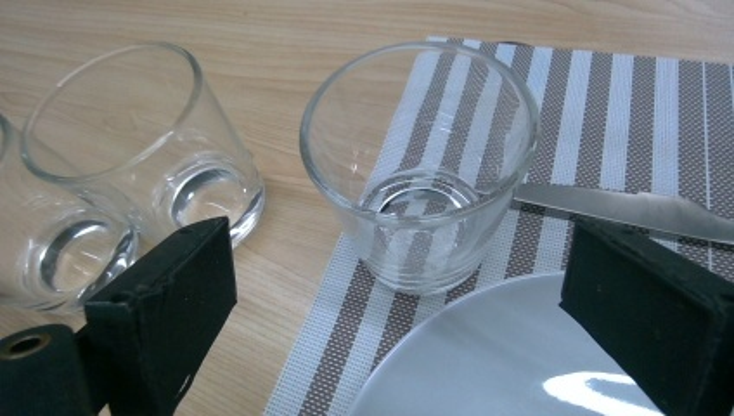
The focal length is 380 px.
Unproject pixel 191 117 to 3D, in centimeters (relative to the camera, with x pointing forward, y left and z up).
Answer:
(13.8, 6.4, 3.4)

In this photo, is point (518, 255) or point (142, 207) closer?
point (142, 207)

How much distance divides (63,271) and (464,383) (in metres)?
0.213

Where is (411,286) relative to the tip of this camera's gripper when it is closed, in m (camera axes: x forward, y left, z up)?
(0.050, -0.011, -0.025)

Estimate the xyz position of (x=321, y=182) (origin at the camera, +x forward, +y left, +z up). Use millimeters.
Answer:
(111, 13, 8)

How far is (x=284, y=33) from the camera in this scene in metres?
0.287

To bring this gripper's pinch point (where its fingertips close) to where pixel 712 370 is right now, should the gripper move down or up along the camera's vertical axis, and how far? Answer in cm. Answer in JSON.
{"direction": "down", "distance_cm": 1.7}

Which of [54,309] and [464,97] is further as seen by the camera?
[54,309]

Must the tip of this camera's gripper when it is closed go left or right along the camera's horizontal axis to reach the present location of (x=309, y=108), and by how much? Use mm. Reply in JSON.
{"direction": "left", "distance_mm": 27}

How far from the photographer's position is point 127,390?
61 millimetres

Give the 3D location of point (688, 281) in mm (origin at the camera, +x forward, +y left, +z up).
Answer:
(63, -55, -12)

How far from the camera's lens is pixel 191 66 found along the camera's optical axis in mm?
151

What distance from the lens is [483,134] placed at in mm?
150

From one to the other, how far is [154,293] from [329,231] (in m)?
0.137

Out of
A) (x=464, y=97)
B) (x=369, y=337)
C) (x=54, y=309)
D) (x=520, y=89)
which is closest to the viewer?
(x=520, y=89)

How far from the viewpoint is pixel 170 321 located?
0.066 m

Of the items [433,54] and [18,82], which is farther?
[18,82]

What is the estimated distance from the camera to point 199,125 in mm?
144

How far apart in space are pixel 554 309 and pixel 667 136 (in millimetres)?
122

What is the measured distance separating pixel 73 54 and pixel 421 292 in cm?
36.0

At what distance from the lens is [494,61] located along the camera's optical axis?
0.123 meters

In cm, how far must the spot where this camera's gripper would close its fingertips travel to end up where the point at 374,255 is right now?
2.7

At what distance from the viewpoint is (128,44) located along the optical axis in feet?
1.037

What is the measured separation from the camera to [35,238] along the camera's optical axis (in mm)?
209

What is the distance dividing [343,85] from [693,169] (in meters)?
0.177

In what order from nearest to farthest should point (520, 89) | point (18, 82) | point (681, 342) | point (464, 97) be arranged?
1. point (681, 342)
2. point (520, 89)
3. point (464, 97)
4. point (18, 82)
